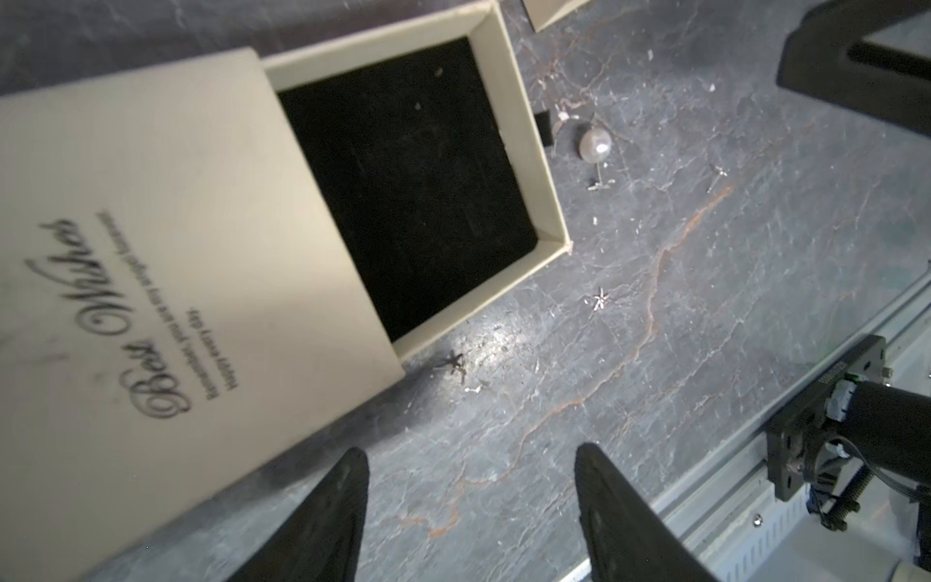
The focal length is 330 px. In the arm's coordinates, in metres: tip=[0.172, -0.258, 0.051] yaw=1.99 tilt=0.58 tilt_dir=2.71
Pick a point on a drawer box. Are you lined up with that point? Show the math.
Drawer box: pixel (536, 166)
Spot straight below the gripper: (426, 407)
Error right in the picture ≈ 0.035 m
Error up in the picture ≈ 0.086 m
Picture right, in the arm's axes = (cos(yaw), sin(yaw)) = (cos(1.99), sin(1.99)) = (-0.407, 0.913)
Picture up, in the arm's axes = (-sin(yaw), cos(yaw)) = (-0.913, -0.407)
Move = error right × picture right + error up × picture up = 0.035 × (-0.407, 0.913) + 0.086 × (-0.913, -0.407) = (-0.093, -0.003) m
Goal = tip + move = (0.172, -0.258) + (-0.093, -0.003) = (0.079, -0.261) m
Distance to move = √((-0.093)² + (-0.003)²) = 0.093 m
Lined up (within 0.02 m)? 0.093 ≥ 0.02, so no
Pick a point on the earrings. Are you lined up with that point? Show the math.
Earrings: pixel (600, 300)
Spot straight below the gripper: (426, 407)
Error right in the picture ≈ 0.093 m
Error up in the picture ≈ 0.034 m
Picture right, in the arm's axes = (cos(yaw), sin(yaw)) = (cos(1.99), sin(1.99)) = (-0.407, 0.913)
Picture up, in the arm's axes = (-sin(yaw), cos(yaw)) = (-0.913, -0.407)
Move = error right × picture right + error up × picture up = 0.093 × (-0.407, 0.913) + 0.034 × (-0.913, -0.407) = (-0.069, 0.071) m
Goal = tip + move = (0.172, -0.258) + (-0.069, 0.071) = (0.103, -0.187) m
Distance to move = √((-0.069)² + 0.071²) = 0.099 m
Lined up (within 0.02 m)? 0.099 ≥ 0.02, so no
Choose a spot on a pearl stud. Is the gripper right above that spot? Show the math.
Pearl stud: pixel (594, 145)
Spot straight below the gripper: (426, 407)
Error right in the picture ≈ 0.076 m
Error up in the picture ≈ 0.102 m
Picture right, in the arm's axes = (cos(yaw), sin(yaw)) = (cos(1.99), sin(1.99)) = (-0.407, 0.913)
Picture up, in the arm's axes = (-sin(yaw), cos(yaw)) = (-0.913, -0.407)
Move = error right × picture right + error up × picture up = 0.076 × (-0.407, 0.913) + 0.102 × (-0.913, -0.407) = (-0.124, 0.028) m
Goal = tip + move = (0.172, -0.258) + (-0.124, 0.028) = (0.048, -0.230) m
Distance to move = √((-0.124)² + 0.028²) = 0.127 m
Lined up (within 0.02 m)? 0.127 ≥ 0.02, so no
